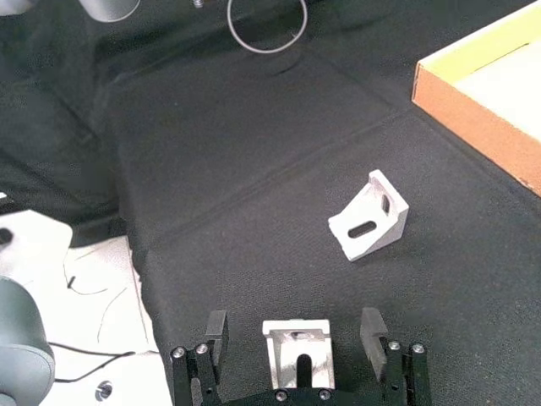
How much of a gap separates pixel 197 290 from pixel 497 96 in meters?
0.30

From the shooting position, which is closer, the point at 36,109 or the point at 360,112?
the point at 360,112

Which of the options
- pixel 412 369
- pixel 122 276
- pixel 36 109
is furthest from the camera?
pixel 122 276

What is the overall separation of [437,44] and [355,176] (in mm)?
195

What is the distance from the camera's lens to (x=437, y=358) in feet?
0.62

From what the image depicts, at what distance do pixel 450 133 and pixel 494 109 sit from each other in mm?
46

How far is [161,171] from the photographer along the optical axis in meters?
0.32

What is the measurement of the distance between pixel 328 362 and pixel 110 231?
1.20m

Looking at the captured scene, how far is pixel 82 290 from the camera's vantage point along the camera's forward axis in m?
1.12

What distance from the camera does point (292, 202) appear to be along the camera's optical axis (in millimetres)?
269

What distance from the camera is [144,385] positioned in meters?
0.72

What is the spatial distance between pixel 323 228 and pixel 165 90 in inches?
10.42

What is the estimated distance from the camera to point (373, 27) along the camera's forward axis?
1.259 ft

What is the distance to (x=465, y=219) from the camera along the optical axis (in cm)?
23.3

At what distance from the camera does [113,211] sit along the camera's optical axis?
118.8 centimetres

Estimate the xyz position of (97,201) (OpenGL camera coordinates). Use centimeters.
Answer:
(-59.0, 0.6, -113.4)

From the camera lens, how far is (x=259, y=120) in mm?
330

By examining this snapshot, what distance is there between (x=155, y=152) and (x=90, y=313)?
37.89 inches

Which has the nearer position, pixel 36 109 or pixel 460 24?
pixel 460 24

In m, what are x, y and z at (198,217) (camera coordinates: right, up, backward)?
(-0.060, -0.012, -0.280)

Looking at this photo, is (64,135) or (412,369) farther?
(64,135)

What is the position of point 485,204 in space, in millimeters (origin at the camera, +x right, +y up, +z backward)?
(154, 0, -236)

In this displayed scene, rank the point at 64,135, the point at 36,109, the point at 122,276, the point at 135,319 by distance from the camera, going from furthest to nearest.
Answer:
1. the point at 122,276
2. the point at 135,319
3. the point at 64,135
4. the point at 36,109
